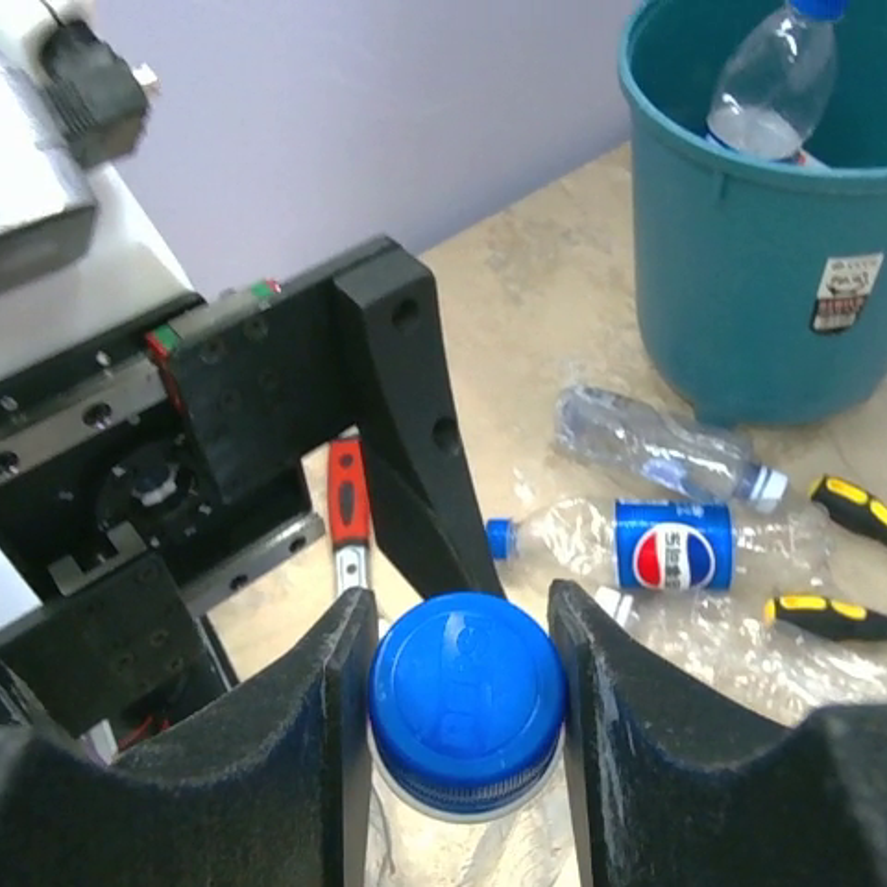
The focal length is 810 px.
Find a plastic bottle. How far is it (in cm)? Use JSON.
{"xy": [451, 638], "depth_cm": 12.5}
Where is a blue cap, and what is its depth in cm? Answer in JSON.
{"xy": [468, 692], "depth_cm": 12.1}
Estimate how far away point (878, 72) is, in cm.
55.7
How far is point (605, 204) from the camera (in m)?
0.81
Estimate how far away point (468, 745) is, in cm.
11.8
